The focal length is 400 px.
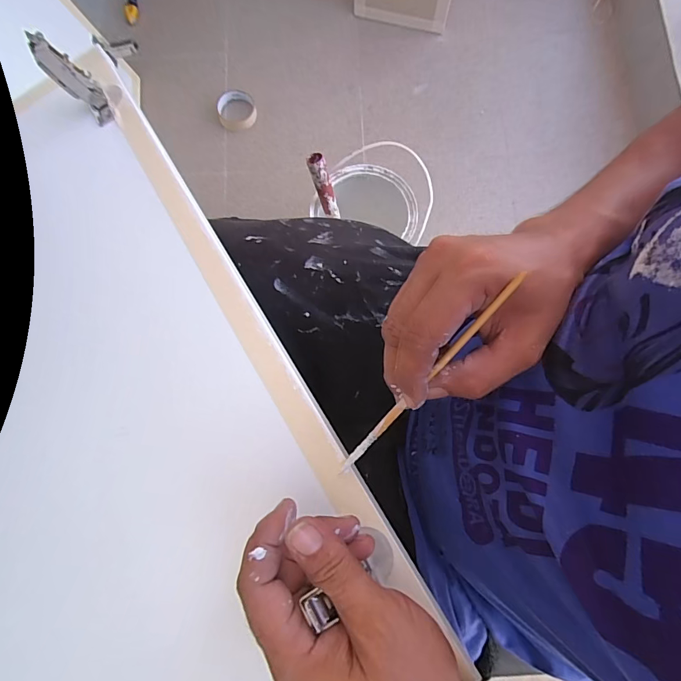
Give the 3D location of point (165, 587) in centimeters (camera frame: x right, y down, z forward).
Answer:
(-18.5, 26.2, 42.3)

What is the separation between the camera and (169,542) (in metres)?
0.447

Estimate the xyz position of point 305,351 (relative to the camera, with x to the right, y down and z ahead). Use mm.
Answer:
(-33, 11, 377)

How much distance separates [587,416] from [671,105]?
938 mm

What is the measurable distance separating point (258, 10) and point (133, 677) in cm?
121.6

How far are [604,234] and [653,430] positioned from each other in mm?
137

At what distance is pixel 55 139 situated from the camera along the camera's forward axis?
41.5 centimetres

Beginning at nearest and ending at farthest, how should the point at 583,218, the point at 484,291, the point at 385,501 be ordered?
the point at 484,291 → the point at 583,218 → the point at 385,501

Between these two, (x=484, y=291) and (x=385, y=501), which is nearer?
(x=484, y=291)

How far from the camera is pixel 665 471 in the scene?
0.518ft

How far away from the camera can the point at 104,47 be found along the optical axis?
780 mm

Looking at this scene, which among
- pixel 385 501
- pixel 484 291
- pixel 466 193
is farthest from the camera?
pixel 466 193

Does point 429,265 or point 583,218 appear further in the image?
point 583,218

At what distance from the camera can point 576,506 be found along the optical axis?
20.1 centimetres

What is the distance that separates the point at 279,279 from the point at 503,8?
991 mm

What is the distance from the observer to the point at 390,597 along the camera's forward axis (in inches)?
7.67

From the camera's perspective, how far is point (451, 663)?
19.0 cm

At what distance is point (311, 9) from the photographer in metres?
0.926

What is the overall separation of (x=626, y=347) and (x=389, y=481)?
0.227 m

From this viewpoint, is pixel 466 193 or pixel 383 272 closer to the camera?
pixel 383 272

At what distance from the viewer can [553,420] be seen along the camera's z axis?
0.732ft

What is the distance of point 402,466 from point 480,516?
0.097 meters

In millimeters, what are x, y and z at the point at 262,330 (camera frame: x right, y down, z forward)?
(-63, -8, 322)
